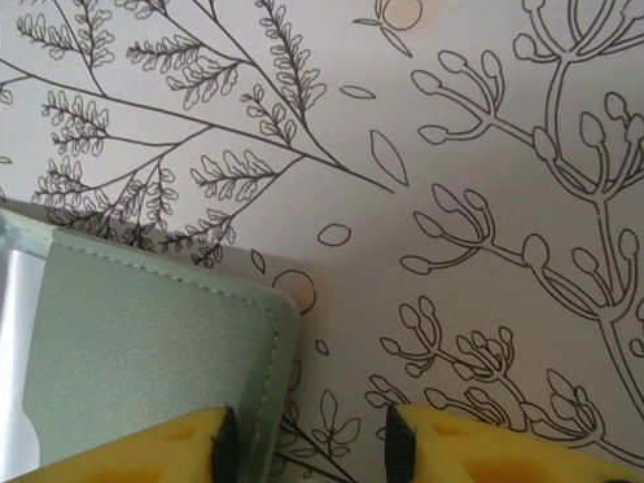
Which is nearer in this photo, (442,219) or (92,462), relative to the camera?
(92,462)

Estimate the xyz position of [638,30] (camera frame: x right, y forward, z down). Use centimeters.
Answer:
(4.9, 7.9, -3.3)

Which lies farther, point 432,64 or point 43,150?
point 43,150

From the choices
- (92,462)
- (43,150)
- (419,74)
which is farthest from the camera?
(43,150)

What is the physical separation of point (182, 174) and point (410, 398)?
0.206 feet

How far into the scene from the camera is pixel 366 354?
0.10m

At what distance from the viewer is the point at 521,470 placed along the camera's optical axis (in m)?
0.07

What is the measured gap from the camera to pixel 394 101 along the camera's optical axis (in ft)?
0.30

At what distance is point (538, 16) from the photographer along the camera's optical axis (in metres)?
0.08

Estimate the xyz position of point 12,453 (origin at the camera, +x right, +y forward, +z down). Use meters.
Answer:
(-0.072, 0.115, 0.049)

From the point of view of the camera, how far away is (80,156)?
11.0 centimetres

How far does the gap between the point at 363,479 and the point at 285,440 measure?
17 mm

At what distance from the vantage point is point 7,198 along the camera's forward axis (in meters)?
0.12

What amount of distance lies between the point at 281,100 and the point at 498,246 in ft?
0.16

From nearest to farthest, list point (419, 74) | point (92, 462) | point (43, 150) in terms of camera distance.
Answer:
point (92, 462) < point (419, 74) < point (43, 150)

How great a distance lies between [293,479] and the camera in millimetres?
101

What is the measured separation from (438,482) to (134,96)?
0.09m

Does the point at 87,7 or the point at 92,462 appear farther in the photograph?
the point at 87,7

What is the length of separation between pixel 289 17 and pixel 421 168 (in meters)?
0.04

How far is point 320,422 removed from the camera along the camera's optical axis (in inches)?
3.88

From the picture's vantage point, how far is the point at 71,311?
10.8 cm

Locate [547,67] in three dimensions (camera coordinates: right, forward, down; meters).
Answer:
(0.037, 0.083, -0.028)
